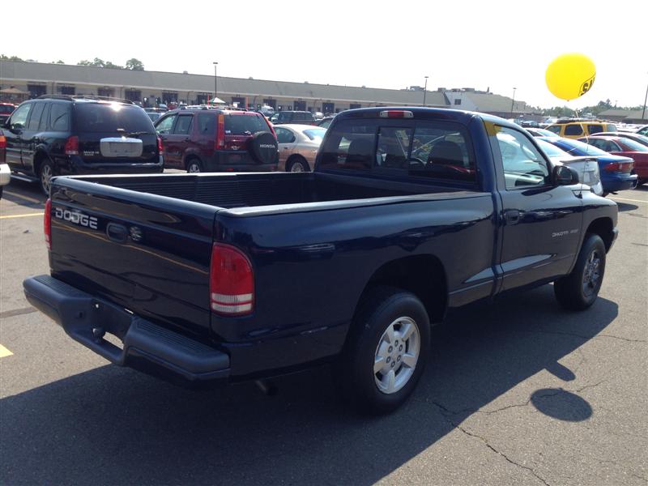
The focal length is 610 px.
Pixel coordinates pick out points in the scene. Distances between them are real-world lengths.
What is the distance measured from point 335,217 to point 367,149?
2047mm

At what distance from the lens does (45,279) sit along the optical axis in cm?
394

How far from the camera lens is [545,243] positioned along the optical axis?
5.05m

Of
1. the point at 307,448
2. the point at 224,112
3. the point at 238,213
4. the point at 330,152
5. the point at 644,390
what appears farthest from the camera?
the point at 224,112

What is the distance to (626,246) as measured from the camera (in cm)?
937

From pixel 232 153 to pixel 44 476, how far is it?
1079 cm

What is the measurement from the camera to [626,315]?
19.6 ft

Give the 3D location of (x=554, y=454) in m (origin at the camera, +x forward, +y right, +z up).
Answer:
(3.43, 1.30, -1.19)

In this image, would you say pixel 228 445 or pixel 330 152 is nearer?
pixel 228 445

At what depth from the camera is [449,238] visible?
3.96 meters

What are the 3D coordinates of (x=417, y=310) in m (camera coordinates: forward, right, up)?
(3.80, 0.58, -0.42)

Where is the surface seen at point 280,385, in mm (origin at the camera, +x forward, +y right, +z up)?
(4227, -301, -986)

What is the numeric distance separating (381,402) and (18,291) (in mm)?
4070

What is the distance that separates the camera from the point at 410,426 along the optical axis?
12.1 ft

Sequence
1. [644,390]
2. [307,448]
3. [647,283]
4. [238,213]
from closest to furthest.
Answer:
1. [238,213]
2. [307,448]
3. [644,390]
4. [647,283]

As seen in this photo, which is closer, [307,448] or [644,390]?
[307,448]

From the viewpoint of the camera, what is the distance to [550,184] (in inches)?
203

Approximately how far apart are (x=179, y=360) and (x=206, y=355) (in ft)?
0.42

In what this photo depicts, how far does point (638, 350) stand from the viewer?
200 inches

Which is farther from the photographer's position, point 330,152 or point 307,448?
point 330,152

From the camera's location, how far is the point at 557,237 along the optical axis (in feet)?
17.1

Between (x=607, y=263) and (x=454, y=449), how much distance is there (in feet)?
18.9

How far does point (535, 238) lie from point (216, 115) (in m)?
9.83
